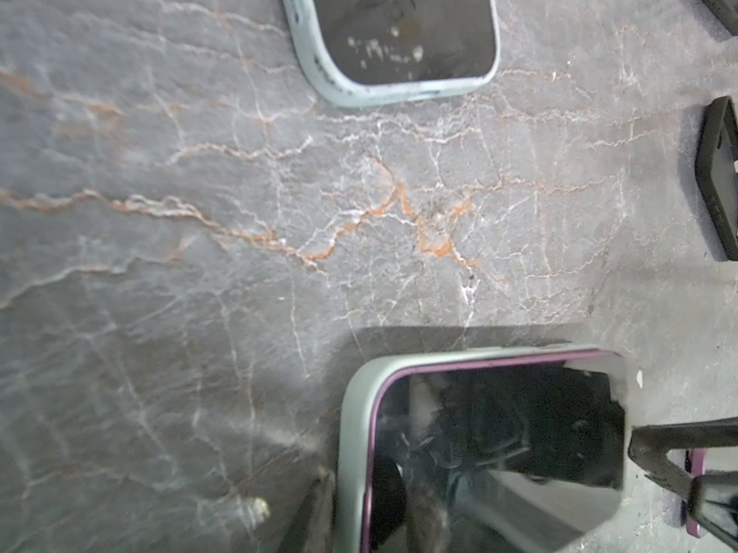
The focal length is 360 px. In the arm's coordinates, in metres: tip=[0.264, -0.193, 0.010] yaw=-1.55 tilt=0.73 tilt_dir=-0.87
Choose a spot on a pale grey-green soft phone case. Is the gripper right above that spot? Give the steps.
Pale grey-green soft phone case: at (348, 417)
Going straight down, the gripper lands at: (359, 497)
Gap right in the picture ~ 0.000 m
Gap up in the picture ~ 0.019 m
Picture right, in the arm's axes = (cos(yaw), sin(yaw)) = (cos(-1.55), sin(-1.55)) = (0.021, -1.000)
Picture up, in the arm's axes = (-sin(yaw), cos(yaw)) = (1.000, 0.021)
Move = gap right * picture right + gap up * picture up = 0.000 * (0.021, -1.000) + 0.019 * (1.000, 0.021) = (0.019, 0.000) m
Target = tip + move = (0.264, -0.193) + (0.019, 0.000) = (0.283, -0.193) m
Distance to move = sqrt(0.019**2 + 0.000**2) = 0.019 m
Lined up (within 0.02 m)? 0.019 < 0.02, so yes
